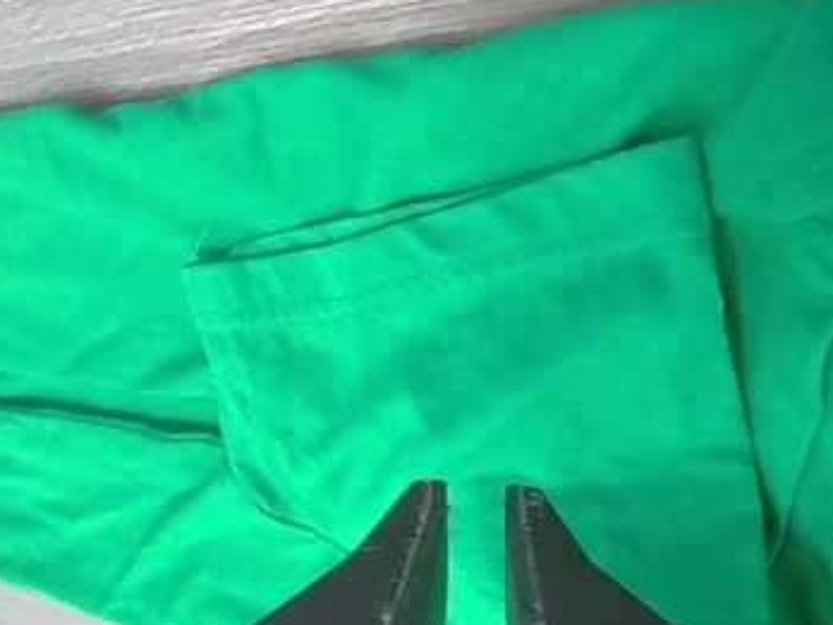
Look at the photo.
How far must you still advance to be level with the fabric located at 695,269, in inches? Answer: 3.0 in
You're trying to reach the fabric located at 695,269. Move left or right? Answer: right
